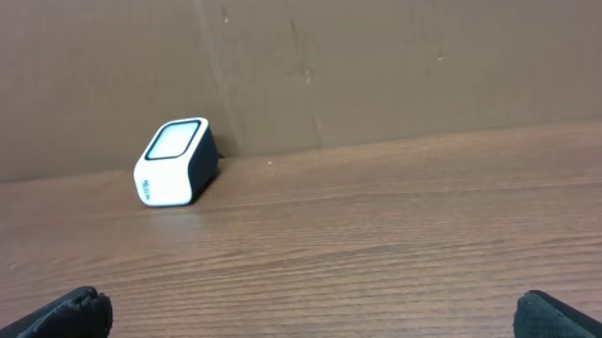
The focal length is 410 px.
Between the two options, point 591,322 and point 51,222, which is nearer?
point 591,322

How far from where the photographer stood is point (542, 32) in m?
0.503

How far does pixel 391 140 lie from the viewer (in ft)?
2.050

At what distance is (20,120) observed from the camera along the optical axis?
818 mm

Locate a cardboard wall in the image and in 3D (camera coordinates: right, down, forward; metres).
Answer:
[427,22], at (0.169, -0.196, 0.533)

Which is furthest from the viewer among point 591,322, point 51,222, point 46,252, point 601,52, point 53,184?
point 53,184

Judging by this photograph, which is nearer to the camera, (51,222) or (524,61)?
(524,61)

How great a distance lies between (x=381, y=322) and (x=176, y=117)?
52.2 centimetres

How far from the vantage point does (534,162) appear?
1.555 feet

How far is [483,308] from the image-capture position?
309 millimetres

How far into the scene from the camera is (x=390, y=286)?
353 millimetres

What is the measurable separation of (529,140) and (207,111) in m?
0.489

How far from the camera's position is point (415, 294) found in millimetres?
338

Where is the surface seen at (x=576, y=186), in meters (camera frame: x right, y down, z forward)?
(0.289, 0.018, 0.413)

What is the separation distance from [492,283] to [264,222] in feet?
0.866

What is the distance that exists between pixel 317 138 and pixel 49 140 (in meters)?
0.544

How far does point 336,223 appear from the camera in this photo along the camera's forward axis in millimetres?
459

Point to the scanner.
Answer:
(177,162)

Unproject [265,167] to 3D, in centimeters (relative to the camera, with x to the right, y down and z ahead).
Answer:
(-5.4, -0.3, 64.0)
